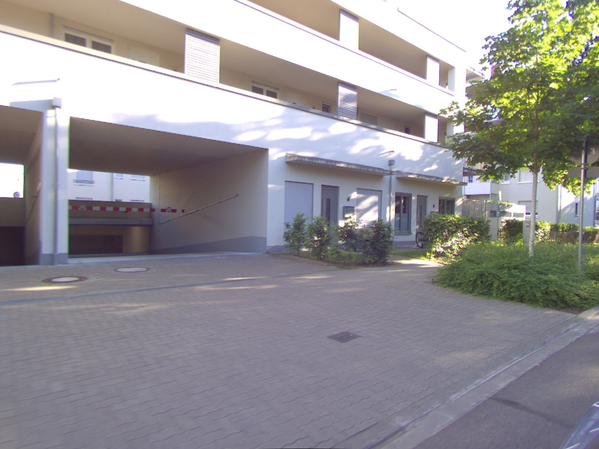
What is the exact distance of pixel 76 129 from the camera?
11229mm

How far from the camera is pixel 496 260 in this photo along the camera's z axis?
752 cm

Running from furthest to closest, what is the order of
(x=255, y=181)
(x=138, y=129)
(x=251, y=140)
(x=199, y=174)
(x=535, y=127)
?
(x=199, y=174)
(x=255, y=181)
(x=251, y=140)
(x=138, y=129)
(x=535, y=127)

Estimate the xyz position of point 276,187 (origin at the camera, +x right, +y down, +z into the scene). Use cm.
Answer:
(-82, -128, 1333)

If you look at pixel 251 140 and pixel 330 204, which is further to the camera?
pixel 330 204

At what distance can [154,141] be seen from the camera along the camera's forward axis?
41.8 ft

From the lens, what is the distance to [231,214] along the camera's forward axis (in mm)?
15333

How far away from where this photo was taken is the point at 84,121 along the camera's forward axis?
33.3 feet

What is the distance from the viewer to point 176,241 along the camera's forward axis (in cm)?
2035

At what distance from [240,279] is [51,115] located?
616 centimetres

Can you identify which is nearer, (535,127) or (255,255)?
(535,127)

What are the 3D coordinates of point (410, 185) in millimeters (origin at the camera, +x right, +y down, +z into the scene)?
(5478, -1881, 18201)

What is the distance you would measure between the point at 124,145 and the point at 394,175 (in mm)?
11557

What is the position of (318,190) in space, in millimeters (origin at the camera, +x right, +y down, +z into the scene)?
(744, -1298, 14524)

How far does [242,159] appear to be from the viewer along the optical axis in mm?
14664

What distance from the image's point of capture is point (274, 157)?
13231 mm

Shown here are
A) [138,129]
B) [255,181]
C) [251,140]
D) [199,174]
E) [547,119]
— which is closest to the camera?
[547,119]

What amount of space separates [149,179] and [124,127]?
547 inches

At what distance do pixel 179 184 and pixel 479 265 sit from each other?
1619 centimetres

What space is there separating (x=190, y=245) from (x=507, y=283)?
1501cm

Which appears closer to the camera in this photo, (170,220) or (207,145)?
(207,145)

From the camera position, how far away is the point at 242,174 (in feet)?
48.1

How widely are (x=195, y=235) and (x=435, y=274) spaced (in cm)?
1239
